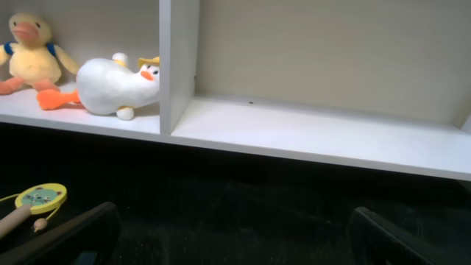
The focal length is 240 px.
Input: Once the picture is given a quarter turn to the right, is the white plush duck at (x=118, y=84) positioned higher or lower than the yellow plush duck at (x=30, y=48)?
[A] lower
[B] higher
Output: A
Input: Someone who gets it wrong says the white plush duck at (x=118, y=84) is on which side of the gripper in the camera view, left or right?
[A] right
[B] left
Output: A
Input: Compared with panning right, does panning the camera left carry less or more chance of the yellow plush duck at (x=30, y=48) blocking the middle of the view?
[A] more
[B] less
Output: A
